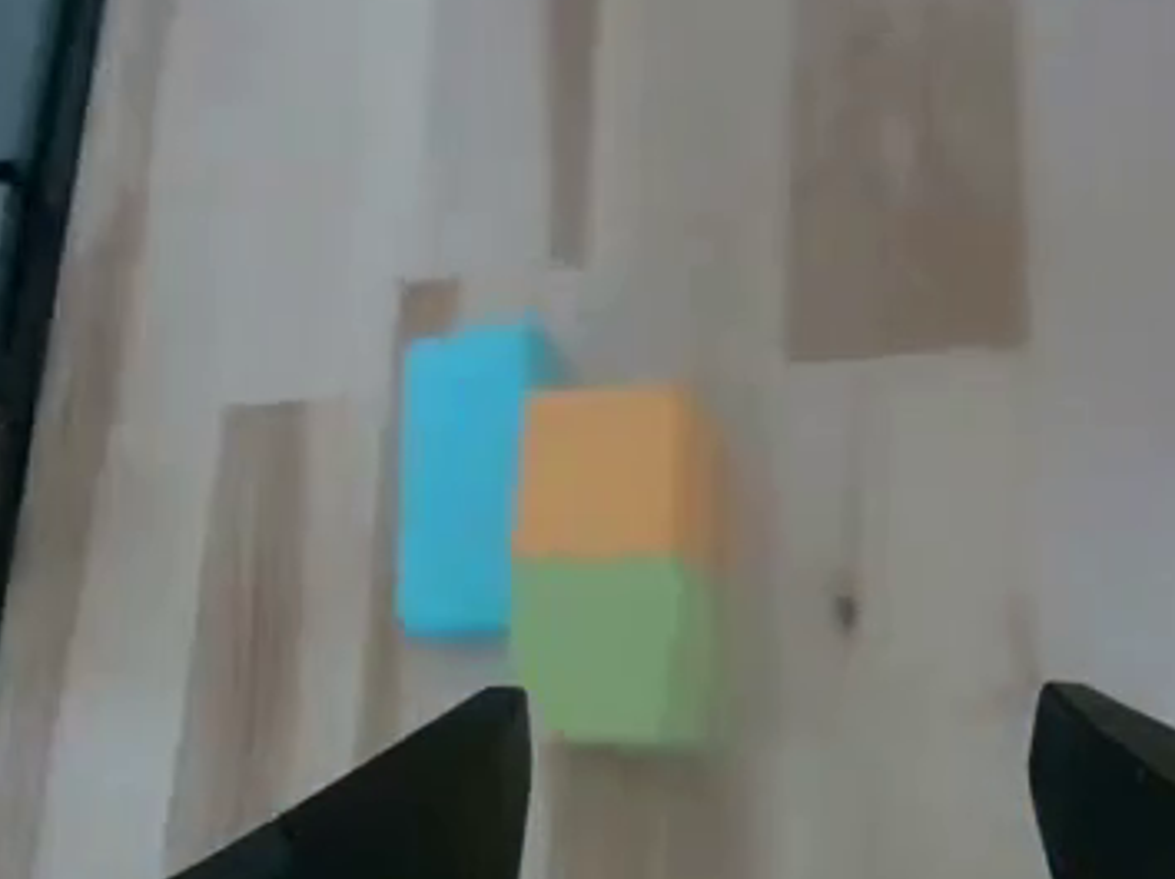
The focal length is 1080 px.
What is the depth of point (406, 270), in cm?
24.2
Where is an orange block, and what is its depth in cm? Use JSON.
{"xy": [615, 499], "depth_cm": 18.3}
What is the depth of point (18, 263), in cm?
27.2
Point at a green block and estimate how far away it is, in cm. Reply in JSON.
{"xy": [615, 615], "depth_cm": 17.8}
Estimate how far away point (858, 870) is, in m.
0.19
